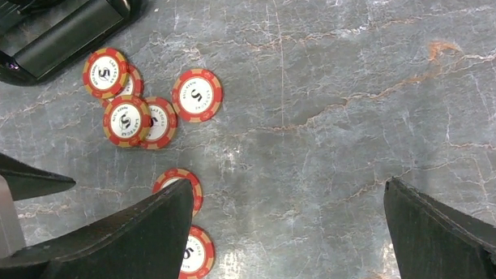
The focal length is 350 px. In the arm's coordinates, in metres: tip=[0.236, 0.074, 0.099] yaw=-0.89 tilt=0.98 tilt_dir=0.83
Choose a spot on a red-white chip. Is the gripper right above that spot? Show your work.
Red-white chip: pixel (198, 253)
Spot straight below the gripper: (317, 179)
Error right in the picture ≈ -0.085 m
Error up in the picture ≈ -0.053 m
Picture right, in the arm's axes = (cos(yaw), sin(yaw)) = (cos(-0.89), sin(-0.89)) = (0.629, -0.777)
Picture up, in the arm's axes = (-sin(yaw), cos(yaw)) = (0.777, 0.629)
Move = error right · picture right + error up · picture up = -0.085 · (0.629, -0.777) + (-0.053) · (0.777, 0.629) = (-0.095, 0.033) m
New position = tip + move = (0.236, 0.074) + (-0.095, 0.033) = (0.141, 0.107) m
Distance to move = √((-0.095)² + 0.033²) = 0.101 m
Lined up (within 0.02 m)? 0.101 ≥ 0.02, so no
